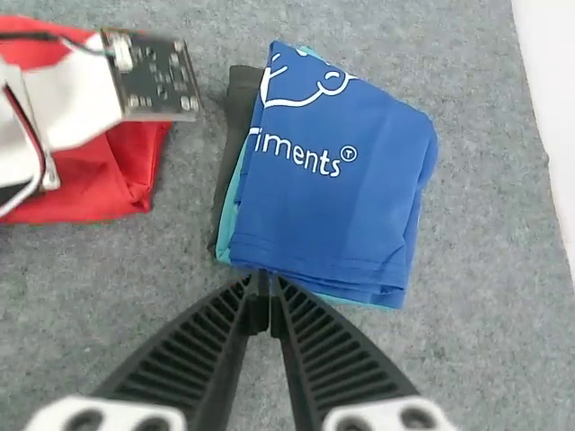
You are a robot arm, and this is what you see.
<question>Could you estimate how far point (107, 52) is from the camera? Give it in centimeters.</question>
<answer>16.3cm</answer>
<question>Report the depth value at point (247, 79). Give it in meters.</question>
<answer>0.331m</answer>
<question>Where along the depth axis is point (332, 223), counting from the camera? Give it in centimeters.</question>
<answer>28.8cm</answer>
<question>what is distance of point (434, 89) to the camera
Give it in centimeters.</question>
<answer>43.4cm</answer>
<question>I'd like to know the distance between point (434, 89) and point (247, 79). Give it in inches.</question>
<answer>8.5in</answer>
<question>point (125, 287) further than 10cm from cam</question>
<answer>yes</answer>
